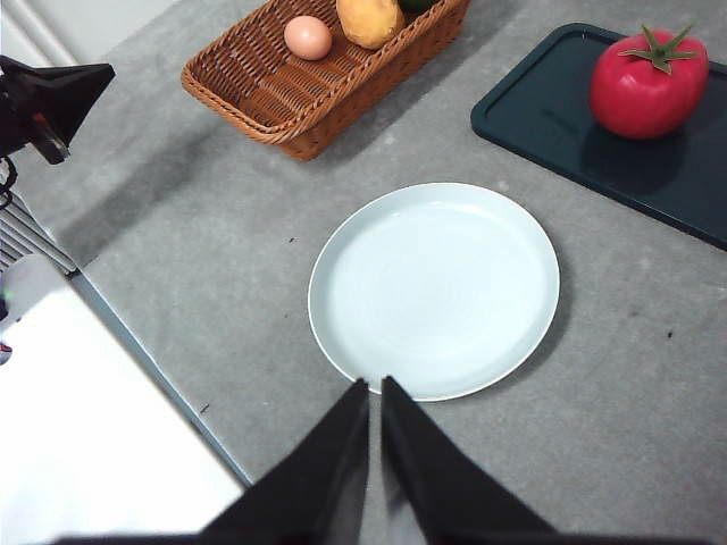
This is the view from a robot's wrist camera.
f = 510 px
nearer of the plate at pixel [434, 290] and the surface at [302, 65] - the plate at pixel [434, 290]
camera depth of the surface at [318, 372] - 15 inches
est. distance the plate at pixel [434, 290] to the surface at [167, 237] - 11 inches
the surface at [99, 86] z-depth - 18 inches
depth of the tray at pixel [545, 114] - 18 inches
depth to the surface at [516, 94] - 19 inches
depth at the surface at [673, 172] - 15 inches
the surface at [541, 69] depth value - 19 inches
